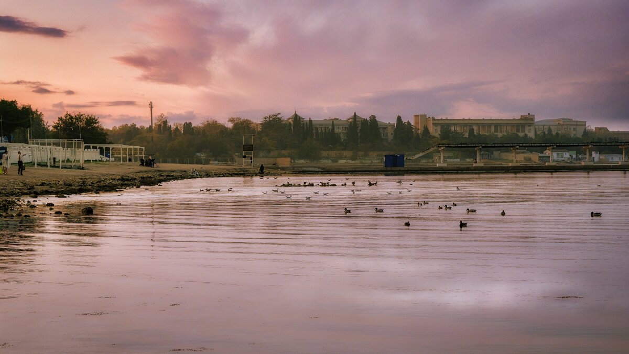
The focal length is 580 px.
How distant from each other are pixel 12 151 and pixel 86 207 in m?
39.7

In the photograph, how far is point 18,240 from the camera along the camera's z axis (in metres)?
16.2

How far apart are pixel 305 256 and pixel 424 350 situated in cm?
675

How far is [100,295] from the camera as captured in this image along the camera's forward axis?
9.62m

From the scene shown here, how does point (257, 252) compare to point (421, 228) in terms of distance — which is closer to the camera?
point (257, 252)

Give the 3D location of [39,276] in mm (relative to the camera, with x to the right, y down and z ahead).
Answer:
(-5240, 1900, 11094)

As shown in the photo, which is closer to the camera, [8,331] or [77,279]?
[8,331]

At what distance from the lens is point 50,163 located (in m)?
69.9

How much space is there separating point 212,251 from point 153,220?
8.94 m

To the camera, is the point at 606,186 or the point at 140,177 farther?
the point at 140,177

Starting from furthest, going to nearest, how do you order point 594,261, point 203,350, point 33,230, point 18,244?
point 33,230, point 18,244, point 594,261, point 203,350

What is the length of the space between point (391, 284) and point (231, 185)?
4935cm

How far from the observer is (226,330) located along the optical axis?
768 cm

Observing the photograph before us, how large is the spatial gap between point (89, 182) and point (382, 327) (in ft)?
167

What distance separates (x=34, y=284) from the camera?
10.4m

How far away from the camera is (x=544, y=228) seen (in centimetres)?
1997

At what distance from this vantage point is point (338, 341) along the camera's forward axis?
23.6ft

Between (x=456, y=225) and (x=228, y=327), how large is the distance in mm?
14597

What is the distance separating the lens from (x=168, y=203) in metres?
32.0

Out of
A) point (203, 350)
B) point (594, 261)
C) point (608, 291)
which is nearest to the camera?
point (203, 350)

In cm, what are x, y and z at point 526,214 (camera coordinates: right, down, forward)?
(942, 167, 2597)

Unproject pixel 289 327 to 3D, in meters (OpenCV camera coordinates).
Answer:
(-0.34, 2.03, 7.84)

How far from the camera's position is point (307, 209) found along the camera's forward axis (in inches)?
1128
